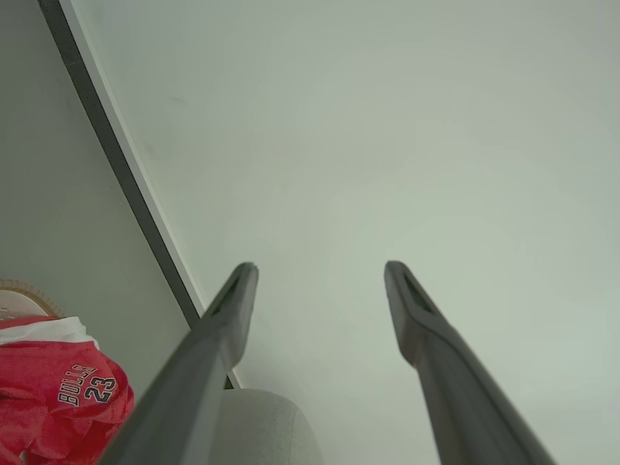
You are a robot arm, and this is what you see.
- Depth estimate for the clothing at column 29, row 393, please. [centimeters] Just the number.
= 35.5
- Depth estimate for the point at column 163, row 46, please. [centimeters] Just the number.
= 58.1
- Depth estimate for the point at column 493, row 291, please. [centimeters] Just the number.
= 75.9
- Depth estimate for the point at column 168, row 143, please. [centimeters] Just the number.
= 66.0
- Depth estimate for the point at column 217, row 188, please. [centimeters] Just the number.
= 69.5
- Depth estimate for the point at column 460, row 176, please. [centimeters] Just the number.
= 64.7
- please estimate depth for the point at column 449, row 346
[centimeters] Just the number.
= 7.0
